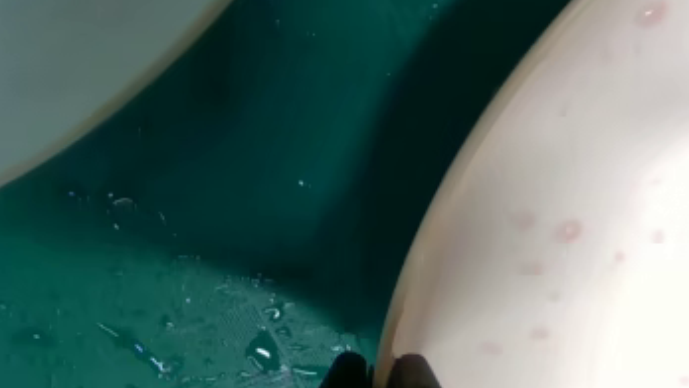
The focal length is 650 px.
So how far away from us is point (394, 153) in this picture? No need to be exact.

97 mm

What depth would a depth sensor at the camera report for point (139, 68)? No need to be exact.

76 mm

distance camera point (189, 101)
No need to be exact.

92 mm

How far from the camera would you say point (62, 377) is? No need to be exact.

109 mm

